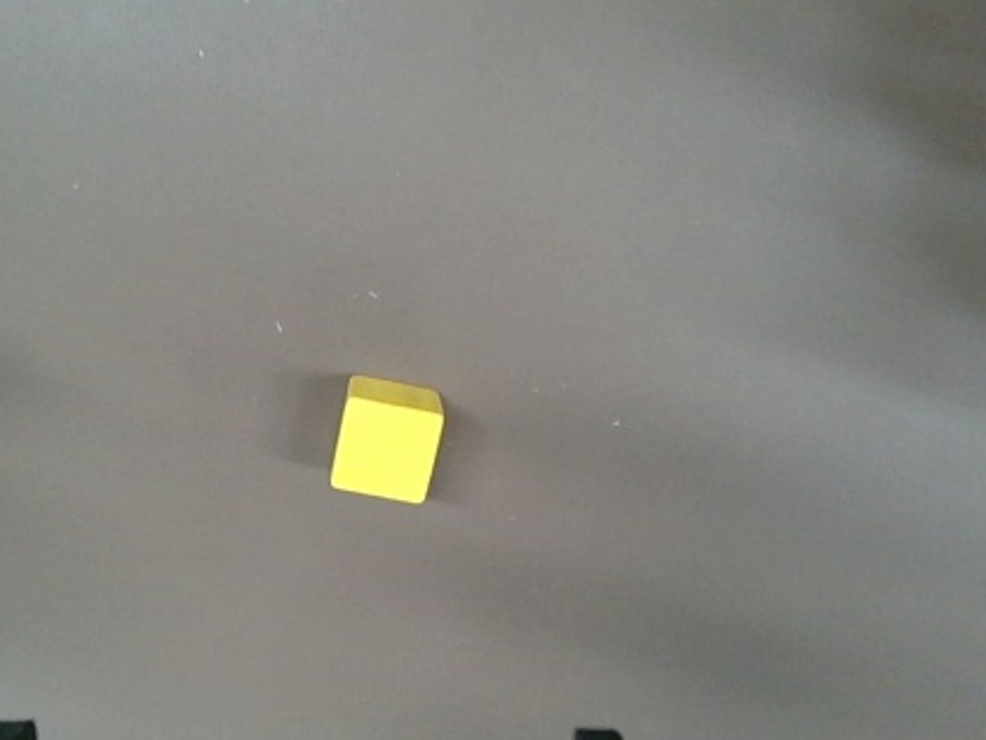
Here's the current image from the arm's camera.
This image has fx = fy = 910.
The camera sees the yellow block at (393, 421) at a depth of 46 cm.
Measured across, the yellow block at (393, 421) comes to 5 cm.
